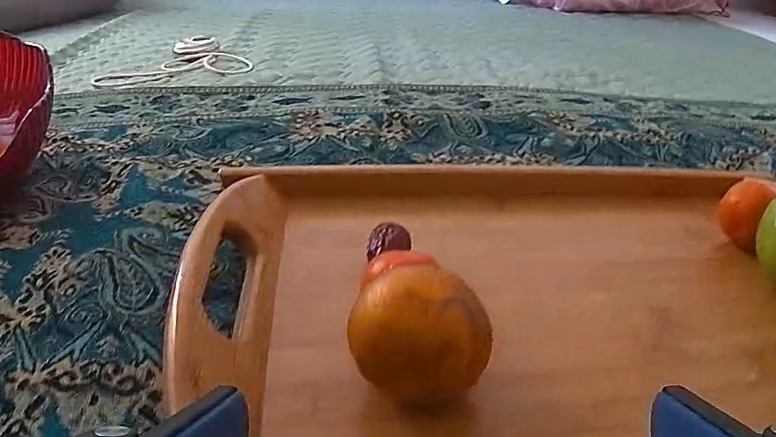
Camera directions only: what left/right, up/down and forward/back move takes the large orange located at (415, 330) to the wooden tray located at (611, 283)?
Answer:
Right by 0.094 m, up by 0.007 m and forward by 0.112 m
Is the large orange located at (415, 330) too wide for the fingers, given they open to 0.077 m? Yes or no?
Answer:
No
